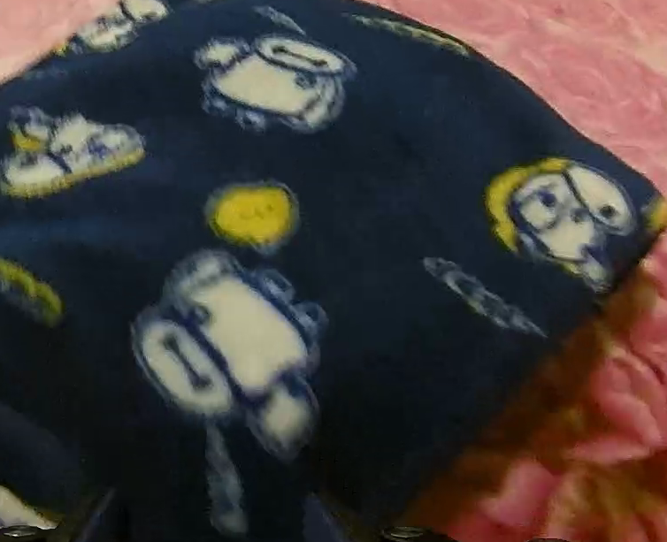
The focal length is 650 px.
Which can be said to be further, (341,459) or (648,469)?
(648,469)

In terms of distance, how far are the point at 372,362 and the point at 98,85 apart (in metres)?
0.169

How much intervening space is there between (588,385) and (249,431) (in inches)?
5.57

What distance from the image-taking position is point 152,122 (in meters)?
0.248

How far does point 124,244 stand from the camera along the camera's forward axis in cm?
20.0

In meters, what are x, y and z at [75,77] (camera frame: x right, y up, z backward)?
(-0.108, 0.087, -0.265)

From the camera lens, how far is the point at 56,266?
0.611 feet

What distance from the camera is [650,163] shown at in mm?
346

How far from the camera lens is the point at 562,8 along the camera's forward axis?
1.613 ft

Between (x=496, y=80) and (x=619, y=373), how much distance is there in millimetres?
126

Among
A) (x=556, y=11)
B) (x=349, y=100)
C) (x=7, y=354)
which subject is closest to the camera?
(x=7, y=354)

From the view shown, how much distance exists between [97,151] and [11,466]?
0.132 metres

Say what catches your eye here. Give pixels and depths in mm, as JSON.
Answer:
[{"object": "garment", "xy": [296, 230], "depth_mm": 214}]

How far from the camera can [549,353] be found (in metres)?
0.196

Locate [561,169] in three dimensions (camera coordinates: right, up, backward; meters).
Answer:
(0.087, 0.039, -0.239)

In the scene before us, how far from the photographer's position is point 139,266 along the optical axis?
196 mm

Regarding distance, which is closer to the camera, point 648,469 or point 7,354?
point 7,354

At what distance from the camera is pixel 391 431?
7.02 inches
